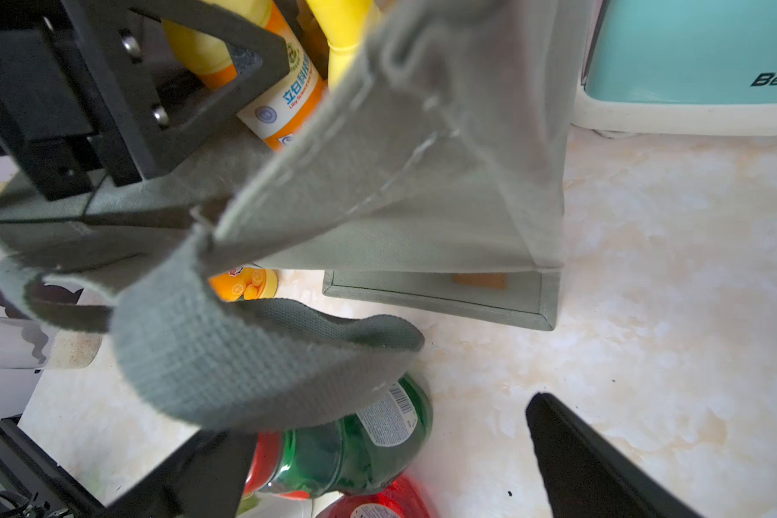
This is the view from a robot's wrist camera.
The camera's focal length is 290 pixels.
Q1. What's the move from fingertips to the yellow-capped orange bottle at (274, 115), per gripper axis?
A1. Left: 7.1cm, up: 7.7cm and forward: 12.2cm.

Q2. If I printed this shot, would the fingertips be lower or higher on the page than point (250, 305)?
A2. Lower.

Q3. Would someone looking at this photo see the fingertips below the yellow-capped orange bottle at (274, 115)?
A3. Yes.

